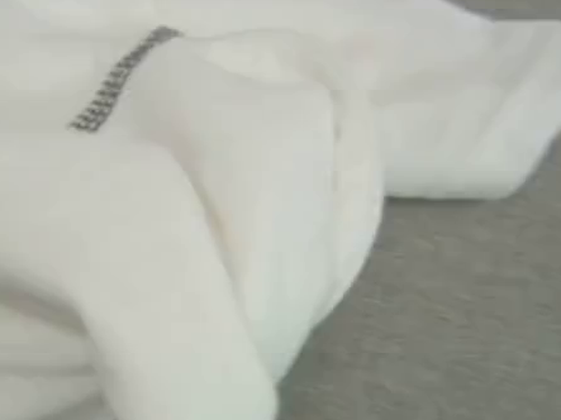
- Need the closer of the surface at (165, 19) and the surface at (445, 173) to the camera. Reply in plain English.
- The nearer one is the surface at (445, 173).
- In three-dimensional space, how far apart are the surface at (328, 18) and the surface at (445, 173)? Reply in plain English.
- Roughly 6.0 centimetres in a straight line.
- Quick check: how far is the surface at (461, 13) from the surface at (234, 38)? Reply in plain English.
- approx 6.9 centimetres
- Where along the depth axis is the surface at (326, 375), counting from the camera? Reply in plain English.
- Approximately 14.5 centimetres.
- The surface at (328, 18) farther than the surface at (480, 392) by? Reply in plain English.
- Estimated 5.1 centimetres.
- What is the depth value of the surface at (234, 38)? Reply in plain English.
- Looks like 17.1 centimetres.
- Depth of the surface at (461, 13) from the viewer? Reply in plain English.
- Roughly 19.8 centimetres from the viewpoint.
